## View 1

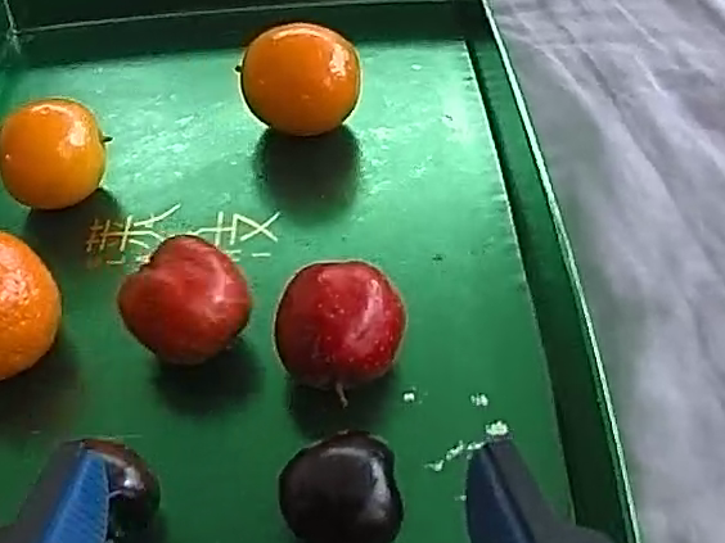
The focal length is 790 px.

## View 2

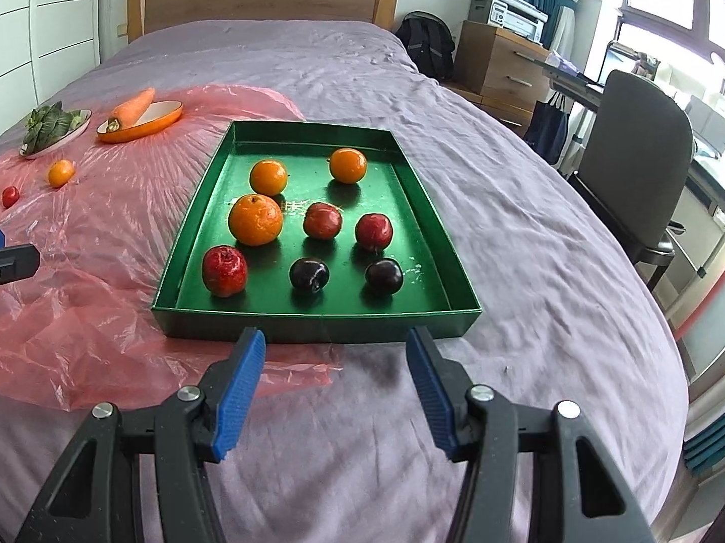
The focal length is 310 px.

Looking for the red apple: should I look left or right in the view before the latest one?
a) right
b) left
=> b
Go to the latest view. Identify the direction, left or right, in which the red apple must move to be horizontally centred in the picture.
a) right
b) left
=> a
